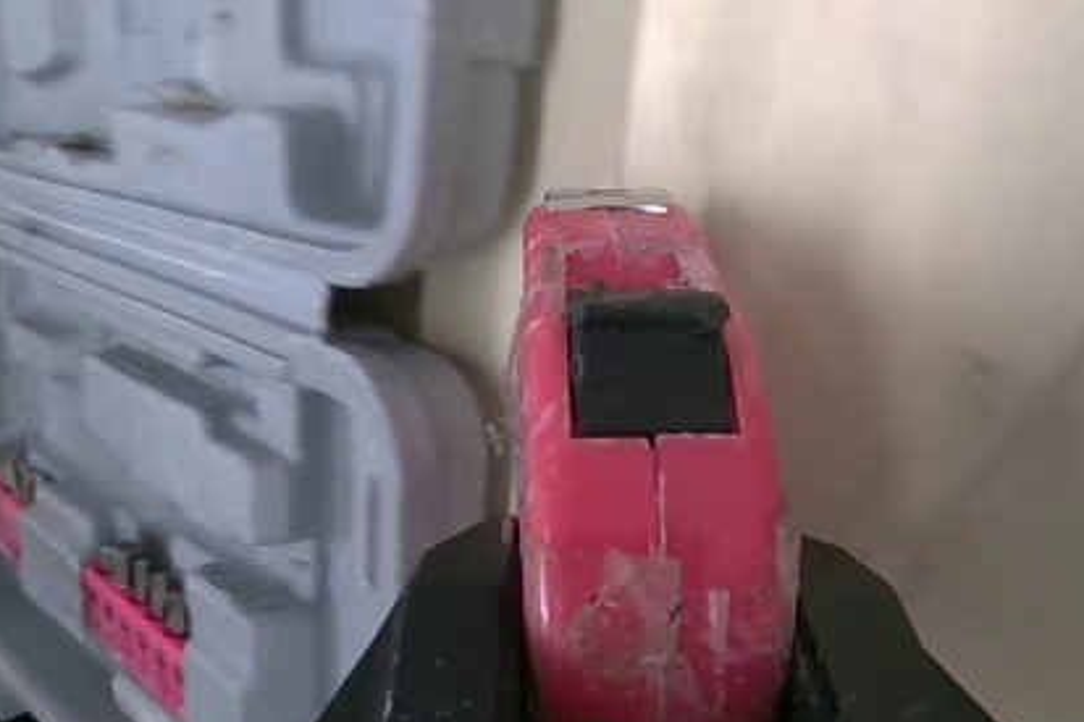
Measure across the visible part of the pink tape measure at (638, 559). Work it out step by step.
Physical size ≈ 1.8 cm
Opposite edges: (520, 564), (790, 553)
Apparent size = √((790 - 520)² + (564 - 553)²) = 270 px
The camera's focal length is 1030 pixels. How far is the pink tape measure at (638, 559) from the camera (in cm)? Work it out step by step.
Depth = focal length × physical size / apparent size = 1030 × 1.8 / 270 = 6.9 cm
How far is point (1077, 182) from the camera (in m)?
0.086
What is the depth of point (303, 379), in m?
0.136
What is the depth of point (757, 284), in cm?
10.9
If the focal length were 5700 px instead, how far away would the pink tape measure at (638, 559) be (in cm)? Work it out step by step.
Depth = focal length × physical size / apparent size = 5700 × 1.8 / 270 = 38.0 cm
